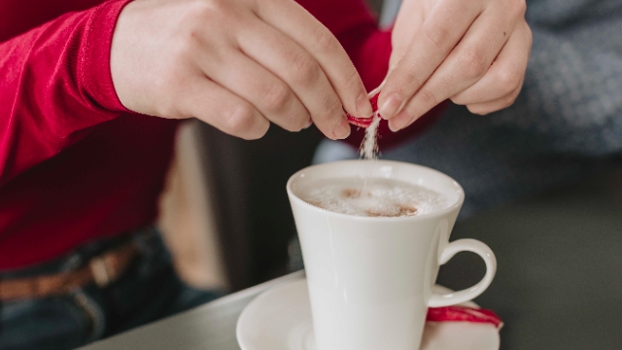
- What would a ruler say the coffee located at [372, 196] is, lengthwise? (Unit: cm) Return JSON.
- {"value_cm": 7.7}
- width of the mug handle located at [475, 288]? (Unit: cm) Return JSON.
- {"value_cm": 2.8}
- Guess how far the mug handle located at [475, 288] is from the lens. (Unit: cm) Return JSON.
- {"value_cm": 40.4}
